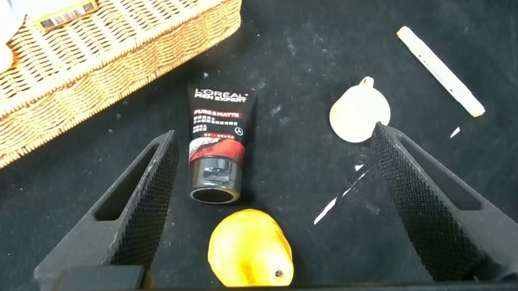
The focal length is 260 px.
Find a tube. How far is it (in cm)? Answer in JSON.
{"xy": [222, 108], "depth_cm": 26.9}
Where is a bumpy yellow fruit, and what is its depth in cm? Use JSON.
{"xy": [251, 262], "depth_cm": 18.6}
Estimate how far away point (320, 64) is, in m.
0.329
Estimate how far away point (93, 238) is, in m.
0.065
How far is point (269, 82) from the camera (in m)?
0.309
